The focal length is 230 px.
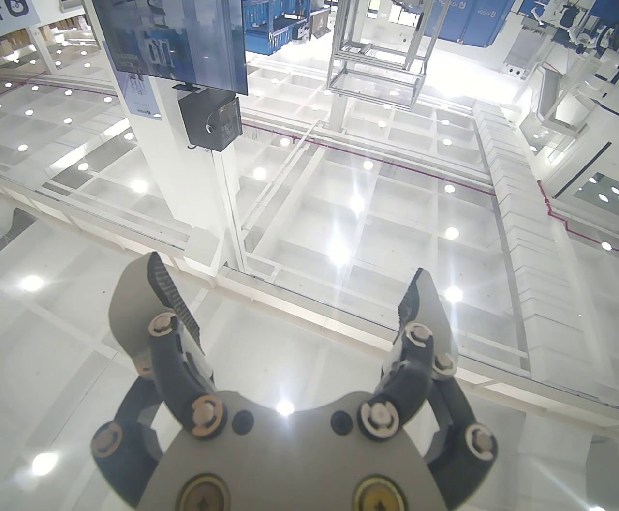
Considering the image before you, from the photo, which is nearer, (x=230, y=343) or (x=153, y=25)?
(x=153, y=25)

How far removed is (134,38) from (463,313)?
4.129 meters

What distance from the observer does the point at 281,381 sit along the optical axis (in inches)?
112.44

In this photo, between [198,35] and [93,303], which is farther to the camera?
[93,303]

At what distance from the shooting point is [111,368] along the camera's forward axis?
274.6 cm

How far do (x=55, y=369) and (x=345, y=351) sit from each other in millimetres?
3712

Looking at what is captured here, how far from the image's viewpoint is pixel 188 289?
3.460m

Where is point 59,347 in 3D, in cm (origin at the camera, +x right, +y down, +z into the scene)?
(-314.2, 117.6, 278.7)

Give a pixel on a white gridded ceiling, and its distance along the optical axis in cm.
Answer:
(411, 204), 400.4 cm

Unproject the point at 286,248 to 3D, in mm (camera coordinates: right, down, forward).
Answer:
(-204, -126, 3540)

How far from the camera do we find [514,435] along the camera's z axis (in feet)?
8.065

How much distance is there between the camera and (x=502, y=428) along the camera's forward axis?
253.1 cm

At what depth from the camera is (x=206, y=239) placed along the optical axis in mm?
2364

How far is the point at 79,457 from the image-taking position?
2.217 meters

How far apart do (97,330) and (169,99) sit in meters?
3.099

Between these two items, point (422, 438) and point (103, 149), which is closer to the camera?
point (422, 438)

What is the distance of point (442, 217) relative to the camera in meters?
3.916

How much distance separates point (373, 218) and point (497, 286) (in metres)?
2.067
